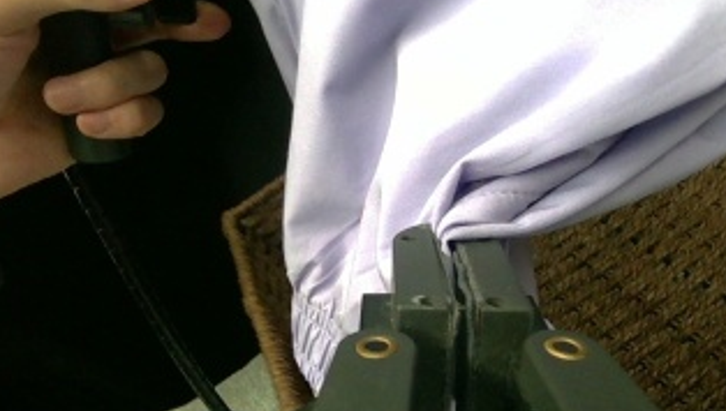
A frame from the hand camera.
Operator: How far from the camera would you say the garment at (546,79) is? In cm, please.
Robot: about 9.8 centimeters
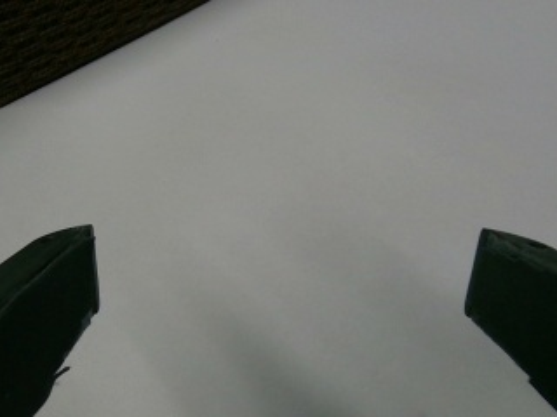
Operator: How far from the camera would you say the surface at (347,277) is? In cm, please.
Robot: about 18.2 centimeters
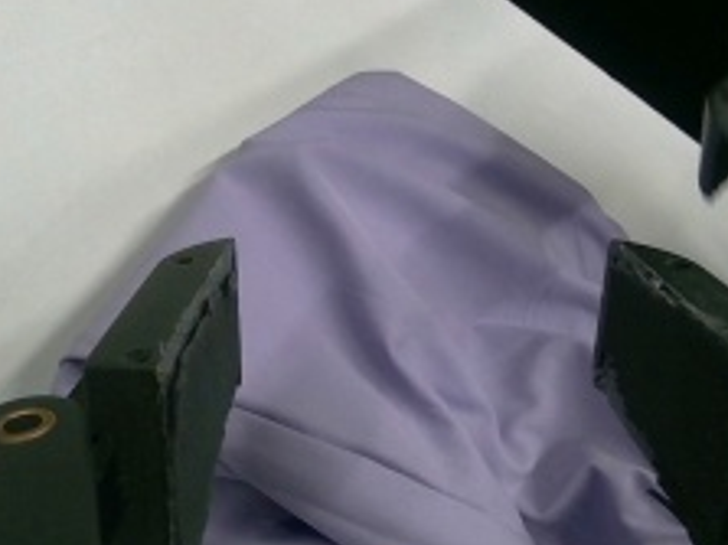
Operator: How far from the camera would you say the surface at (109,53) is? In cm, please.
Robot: about 23.5 centimeters
